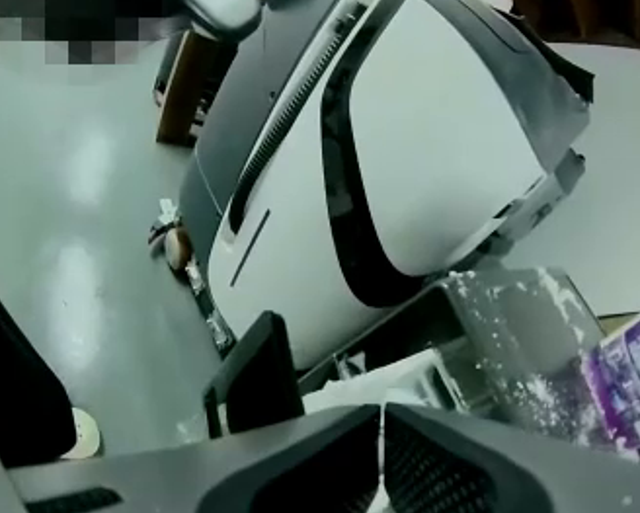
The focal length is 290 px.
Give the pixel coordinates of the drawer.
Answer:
[354, 391]

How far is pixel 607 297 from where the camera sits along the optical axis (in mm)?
935

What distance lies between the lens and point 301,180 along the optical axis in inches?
18.98

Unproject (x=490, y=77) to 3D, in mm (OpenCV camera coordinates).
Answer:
(197, -222, 285)

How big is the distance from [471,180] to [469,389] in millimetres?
294

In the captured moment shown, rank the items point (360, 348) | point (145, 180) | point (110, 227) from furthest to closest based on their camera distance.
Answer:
point (145, 180) → point (110, 227) → point (360, 348)

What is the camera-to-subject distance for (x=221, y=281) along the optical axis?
714mm

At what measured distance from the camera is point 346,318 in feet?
1.864

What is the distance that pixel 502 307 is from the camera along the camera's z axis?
0.699 feet

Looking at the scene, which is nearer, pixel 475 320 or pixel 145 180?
pixel 475 320

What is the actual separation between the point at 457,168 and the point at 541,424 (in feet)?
1.047

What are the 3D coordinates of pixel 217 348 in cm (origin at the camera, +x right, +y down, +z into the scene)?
(-31.9, 27.7, 88.9)

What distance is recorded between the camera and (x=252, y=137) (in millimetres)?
556

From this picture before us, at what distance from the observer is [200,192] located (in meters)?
0.752

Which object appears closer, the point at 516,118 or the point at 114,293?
the point at 516,118

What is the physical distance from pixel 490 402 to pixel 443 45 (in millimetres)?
395

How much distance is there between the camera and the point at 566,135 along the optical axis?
345mm

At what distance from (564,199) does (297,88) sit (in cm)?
131.7
